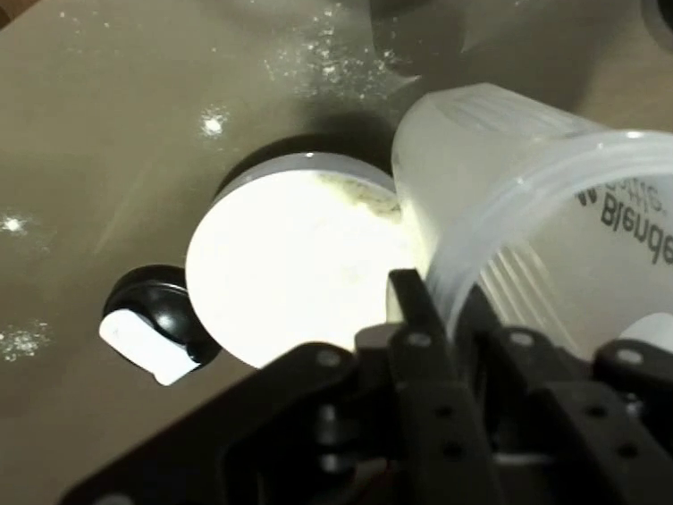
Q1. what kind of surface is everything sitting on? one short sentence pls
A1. It's a smooth, shiny grey-brown surface with bright light reflections on it.

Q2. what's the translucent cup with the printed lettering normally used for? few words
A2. mixing and drinking shakes

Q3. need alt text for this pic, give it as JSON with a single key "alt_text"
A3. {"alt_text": "Black gripper at a translucent plastic cup, with a round white object and a small black and white item on a shiny surface"}

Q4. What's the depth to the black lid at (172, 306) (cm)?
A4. 48.0 cm

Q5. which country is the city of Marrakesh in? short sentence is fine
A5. Marrakesh is in Morocco.

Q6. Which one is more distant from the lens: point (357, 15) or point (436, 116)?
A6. Point (357, 15)

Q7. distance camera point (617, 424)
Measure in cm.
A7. 9.7 cm

